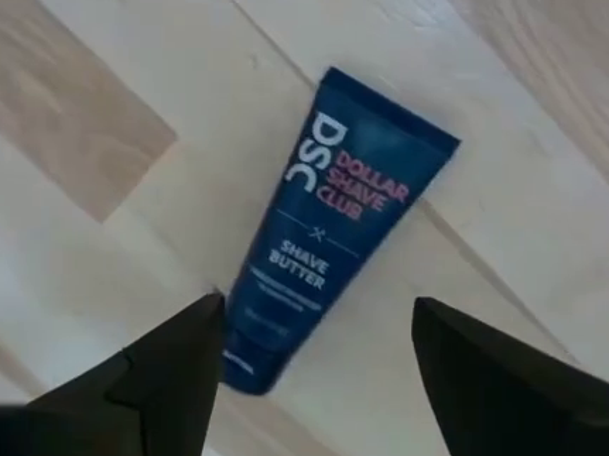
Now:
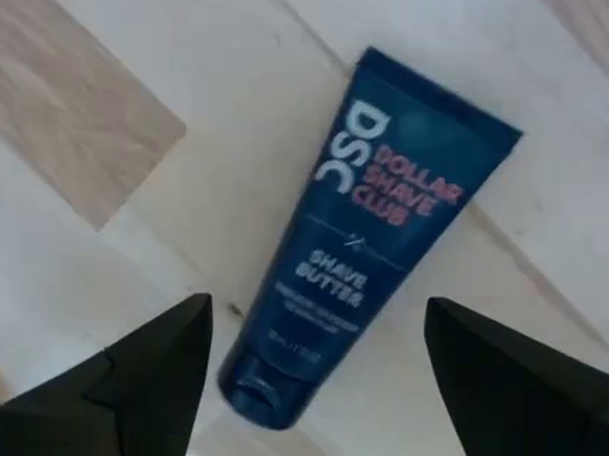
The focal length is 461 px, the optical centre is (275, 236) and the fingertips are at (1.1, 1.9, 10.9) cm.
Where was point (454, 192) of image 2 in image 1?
[402, 191]
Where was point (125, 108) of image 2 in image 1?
[121, 116]
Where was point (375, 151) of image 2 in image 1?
[335, 156]
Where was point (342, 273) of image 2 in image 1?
[308, 260]
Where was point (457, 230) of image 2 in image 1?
[408, 223]
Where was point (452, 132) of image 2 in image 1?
[401, 139]
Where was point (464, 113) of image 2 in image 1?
[410, 124]
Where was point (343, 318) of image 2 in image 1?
[309, 298]
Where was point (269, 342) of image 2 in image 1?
[246, 318]
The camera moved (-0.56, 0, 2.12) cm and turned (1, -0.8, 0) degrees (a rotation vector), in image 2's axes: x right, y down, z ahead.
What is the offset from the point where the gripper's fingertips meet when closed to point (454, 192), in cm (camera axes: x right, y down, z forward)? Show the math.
In image 1: (402, 191)
Lens distortion: small
Without the rotation = (402, 191) rotated by (-1, 0.8, 0) degrees = (409, 199)
Shift in x = 409 - 454 = -45 px
Pixels from centre = 409 - 275 = 134 px
Depth = (focal length * move right - pixels from centre * move ahead) / shift = (461 * (-0.56) - 134 * 2.12) / (-45) = (-258.16 - 284.08) / (-45) = -542.24 / (-45) = 12.0 cm
Right of the camera = (x - centre x) * depth / focal length = (454 - 275) * 12.0 / 461 = 4.7 cm
Down from the camera = (y - centre y) * depth / focal length = (192 - 236) * 12.0 / 461 = -1.1 cm
Offset = (right, down, depth) - fingertips = (4.7, -1.1, 12.0) - (1.1, 1.9, 10.9) = (3.6, -3.0, 1.1) cm
Would closing now pinch that exact spot? no
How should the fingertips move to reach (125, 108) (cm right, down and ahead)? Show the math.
In image 1: (121, 116)
Lens distortion: small
Without the rotation = (121, 116) rotated by (-1, 0.8, 0) degrees = (129, 125)
Shift in y = 125 - 108 = 17 px
Pixels from centre = 125 - 236 = -111 px
Depth = (focal length * move down - pixels from centre * move ahead) / shift = (461 * 0 - (-111) * 2.12) / 17 = (0 - (-235.32)) / 17 = 235.32 / 17 = 13.8 cm
Right of the camera = (x - centre x) * depth / focal length = (125 - 275) * 13.8 / 461 = -4.5 cm
Down from the camera = (y - centre y) * depth / focal length = (108 - 236) * 13.8 / 461 = -3.8 cm
Offset = (right, down, depth) - fingertips = (-4.5, -3.8, 13.8) - (1.1, 1.9, 10.9) = (-5.6, -5.7, 2.9) cm
Would closing now pinch that exact spot? no
